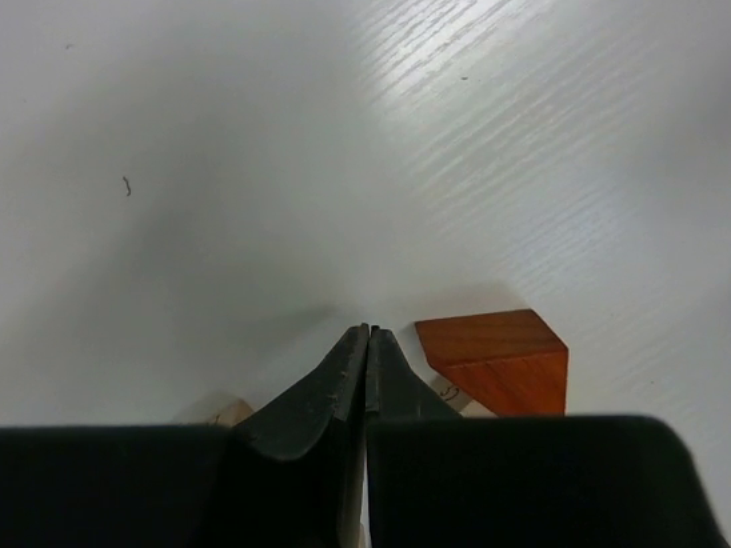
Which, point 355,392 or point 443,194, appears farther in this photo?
point 443,194

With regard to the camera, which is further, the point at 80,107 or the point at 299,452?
the point at 80,107

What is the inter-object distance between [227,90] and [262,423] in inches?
3.87

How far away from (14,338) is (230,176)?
84 millimetres

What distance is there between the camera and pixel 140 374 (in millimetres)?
171

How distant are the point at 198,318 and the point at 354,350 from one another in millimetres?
65

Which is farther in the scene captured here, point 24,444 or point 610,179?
point 610,179

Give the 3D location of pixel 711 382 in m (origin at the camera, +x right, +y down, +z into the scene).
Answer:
(0.131, 0.041, 0.190)

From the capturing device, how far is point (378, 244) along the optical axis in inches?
6.38

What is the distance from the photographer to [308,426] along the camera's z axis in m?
0.081

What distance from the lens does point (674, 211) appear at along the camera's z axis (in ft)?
0.541

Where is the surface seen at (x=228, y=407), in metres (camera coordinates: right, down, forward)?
(-0.046, 0.045, 0.178)

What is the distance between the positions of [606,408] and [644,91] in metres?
0.113

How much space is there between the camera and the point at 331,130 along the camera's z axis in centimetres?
14.9

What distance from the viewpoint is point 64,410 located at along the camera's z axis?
17.4cm

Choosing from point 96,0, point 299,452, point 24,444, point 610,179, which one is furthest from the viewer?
point 610,179

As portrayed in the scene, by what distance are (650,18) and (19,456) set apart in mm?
173

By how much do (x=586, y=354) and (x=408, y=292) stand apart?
69mm

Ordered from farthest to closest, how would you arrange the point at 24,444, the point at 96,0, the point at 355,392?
1. the point at 96,0
2. the point at 355,392
3. the point at 24,444

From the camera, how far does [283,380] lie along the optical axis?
17.6 centimetres

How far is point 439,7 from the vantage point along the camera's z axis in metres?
0.140

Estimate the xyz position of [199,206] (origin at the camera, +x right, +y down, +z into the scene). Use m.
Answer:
(-0.048, -0.020, 0.154)

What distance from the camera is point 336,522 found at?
0.086 meters
